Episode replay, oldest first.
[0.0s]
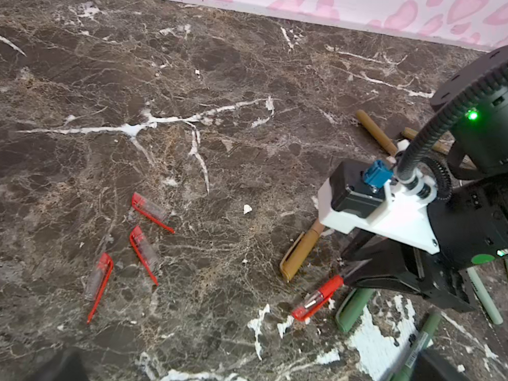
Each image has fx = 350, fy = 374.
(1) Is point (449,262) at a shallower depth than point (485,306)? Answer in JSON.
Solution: {"value": true}
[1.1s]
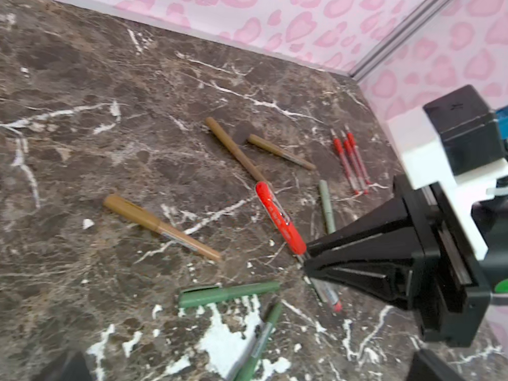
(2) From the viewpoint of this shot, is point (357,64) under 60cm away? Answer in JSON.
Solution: {"value": false}
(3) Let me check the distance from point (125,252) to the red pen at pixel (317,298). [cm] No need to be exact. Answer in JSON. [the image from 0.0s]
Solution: {"value_cm": 18}
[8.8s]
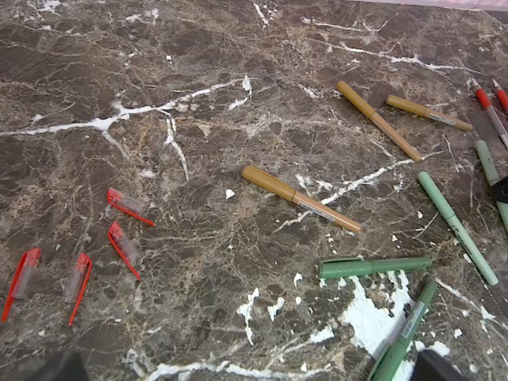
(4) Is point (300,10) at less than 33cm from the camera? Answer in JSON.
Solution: {"value": false}
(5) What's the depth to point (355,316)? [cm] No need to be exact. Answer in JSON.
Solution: {"value_cm": 34}
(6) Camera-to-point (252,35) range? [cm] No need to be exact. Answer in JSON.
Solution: {"value_cm": 46}
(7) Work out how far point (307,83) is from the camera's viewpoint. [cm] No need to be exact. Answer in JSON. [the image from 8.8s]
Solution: {"value_cm": 45}
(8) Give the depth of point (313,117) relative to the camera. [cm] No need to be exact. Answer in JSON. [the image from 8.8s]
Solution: {"value_cm": 43}
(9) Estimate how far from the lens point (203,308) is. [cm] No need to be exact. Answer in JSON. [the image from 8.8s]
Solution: {"value_cm": 30}
